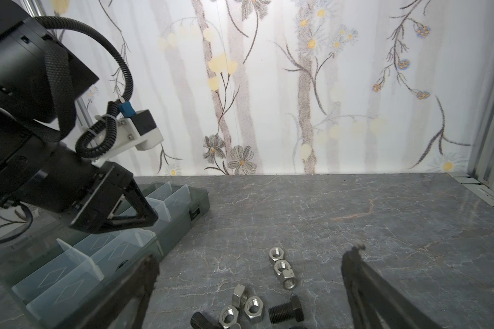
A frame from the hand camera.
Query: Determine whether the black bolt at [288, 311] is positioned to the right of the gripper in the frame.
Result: Yes.
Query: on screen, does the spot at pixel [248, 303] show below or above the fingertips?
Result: Below.
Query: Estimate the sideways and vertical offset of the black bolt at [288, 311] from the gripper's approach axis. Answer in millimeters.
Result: Right 52 millimeters, then down 166 millimeters.
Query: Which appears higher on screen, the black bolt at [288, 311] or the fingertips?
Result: The fingertips.
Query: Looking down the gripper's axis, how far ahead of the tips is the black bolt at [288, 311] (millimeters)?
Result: 63 millimeters.
